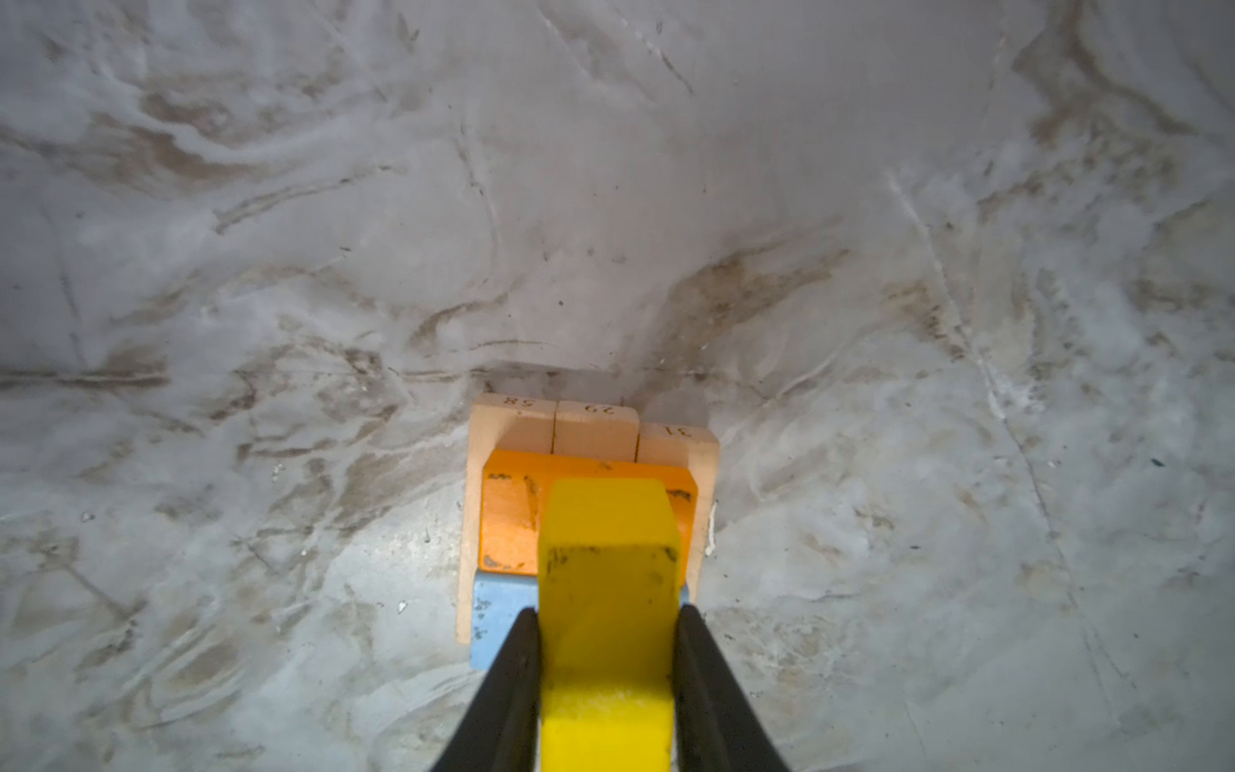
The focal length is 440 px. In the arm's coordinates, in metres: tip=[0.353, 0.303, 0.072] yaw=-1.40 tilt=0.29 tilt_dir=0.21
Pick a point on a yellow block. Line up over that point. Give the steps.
Yellow block: pixel (608, 534)
Spot straight below the gripper: (602, 634)
Gap right in the image: about 0.001 m
Gap up in the image: about 0.023 m
Image right, in the arm's axes = (cos(yaw), sin(yaw)) = (cos(-1.40), sin(-1.40)) = (0.170, -0.985)
Image up, in the arm's axes = (-sin(yaw), cos(yaw)) = (0.985, 0.170)
Move = gap right * image right + gap up * image up = 0.001 * (0.170, -0.985) + 0.023 * (0.985, 0.170) = (0.023, 0.003) m
Goal = tip + move = (0.353, 0.303) + (0.023, 0.003) = (0.376, 0.306) m
Length of the move = sqrt(0.023^2 + 0.003^2) = 0.023 m
Lined up before the move (within 0.02 m)? 0.023 >= 0.02, so no
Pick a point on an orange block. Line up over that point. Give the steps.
Orange block: pixel (512, 515)
Spot straight below the gripper: (602, 634)
Gap right in the image: about -0.024 m
Gap up in the image: about 0.013 m
Image right, in the arm's axes = (cos(yaw), sin(yaw)) = (cos(-1.40), sin(-1.40)) = (0.170, -0.985)
Image up, in the arm's axes = (-sin(yaw), cos(yaw)) = (0.985, 0.170)
Move = gap right * image right + gap up * image up = -0.024 * (0.170, -0.985) + 0.013 * (0.985, 0.170) = (0.009, 0.026) m
Goal = tip + move = (0.353, 0.303) + (0.009, 0.026) = (0.362, 0.329) m
Length of the move = sqrt(0.009^2 + 0.026^2) = 0.028 m
Lined up before the move (within 0.02 m)? 0.028 >= 0.02, so no
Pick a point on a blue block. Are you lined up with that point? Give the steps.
Blue block: pixel (497, 615)
Spot straight below the gripper: (602, 634)
Gap right in the image: about -0.030 m
Gap up in the image: about -0.014 m, after correcting for the viewing angle (in raw pixels, the point is above the landing spot)
Image right, in the arm's axes = (cos(yaw), sin(yaw)) = (cos(-1.40), sin(-1.40)) = (0.170, -0.985)
Image up, in the arm's axes = (-sin(yaw), cos(yaw)) = (0.985, 0.170)
Move = gap right * image right + gap up * image up = -0.030 * (0.170, -0.985) + (-0.014) * (0.985, 0.170) = (-0.019, 0.027) m
Goal = tip + move = (0.353, 0.303) + (-0.019, 0.027) = (0.334, 0.330) m
Length of the move = sqrt((-0.019)^2 + 0.027^2) = 0.033 m
Lined up (within 0.02 m)? 0.033 >= 0.02, so no
